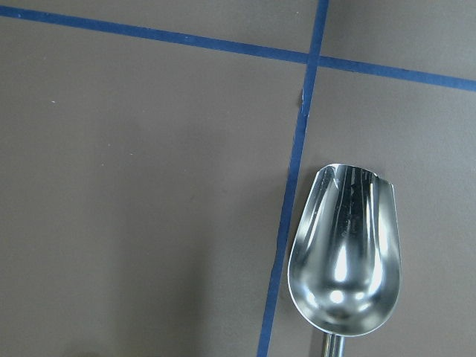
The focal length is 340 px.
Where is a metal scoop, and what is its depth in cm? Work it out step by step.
Location: (344, 260)
Opposite edges: (289, 260), (399, 260)
Size in the image = 399 - 289 = 110 px
Actual size ≈ 9.9 cm
Distance = focal length × actual size / size in the image = 340 × 9.9 / 110 = 30.6 cm
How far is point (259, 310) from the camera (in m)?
0.34
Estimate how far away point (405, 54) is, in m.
0.33
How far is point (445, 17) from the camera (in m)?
0.33
